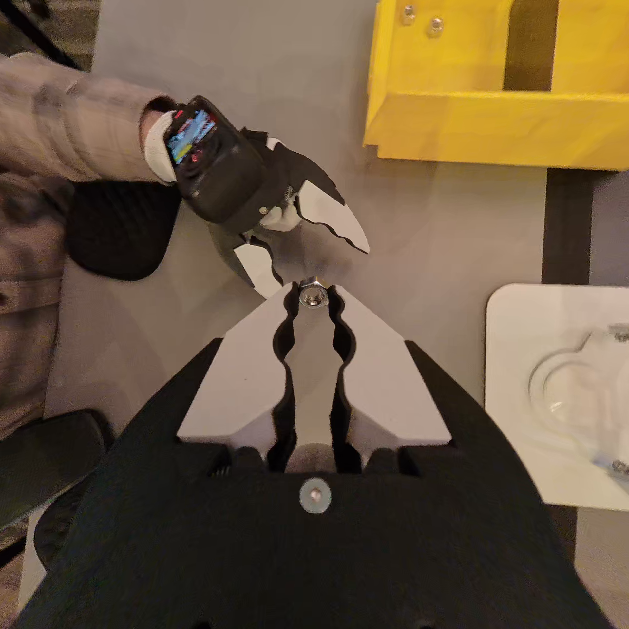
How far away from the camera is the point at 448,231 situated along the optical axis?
30.1cm

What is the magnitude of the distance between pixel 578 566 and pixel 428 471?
39.5 cm

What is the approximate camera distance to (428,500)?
0.161 feet

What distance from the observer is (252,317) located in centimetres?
10.6

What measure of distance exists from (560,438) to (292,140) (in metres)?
0.447

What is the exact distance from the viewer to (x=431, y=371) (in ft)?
0.270

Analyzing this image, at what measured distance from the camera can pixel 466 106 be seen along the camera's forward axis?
21.8 centimetres

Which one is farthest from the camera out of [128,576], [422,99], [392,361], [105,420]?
[105,420]

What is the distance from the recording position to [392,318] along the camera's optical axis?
301 mm

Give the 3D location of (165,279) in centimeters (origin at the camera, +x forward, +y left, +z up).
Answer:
(32.9, 18.5, 4.4)

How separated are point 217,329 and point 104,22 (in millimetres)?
445

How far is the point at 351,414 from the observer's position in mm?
70

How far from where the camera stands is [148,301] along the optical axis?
0.329 metres

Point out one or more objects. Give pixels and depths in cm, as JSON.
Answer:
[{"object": "yellow bin", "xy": [493, 125], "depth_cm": 23.8}, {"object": "silver hex nut", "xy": [313, 296], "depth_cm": 15.4}]

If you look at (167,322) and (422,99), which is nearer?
(422,99)

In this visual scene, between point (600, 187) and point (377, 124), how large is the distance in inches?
10.19

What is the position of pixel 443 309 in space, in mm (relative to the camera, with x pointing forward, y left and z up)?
(297, -145, 6)

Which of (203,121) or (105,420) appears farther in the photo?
(105,420)
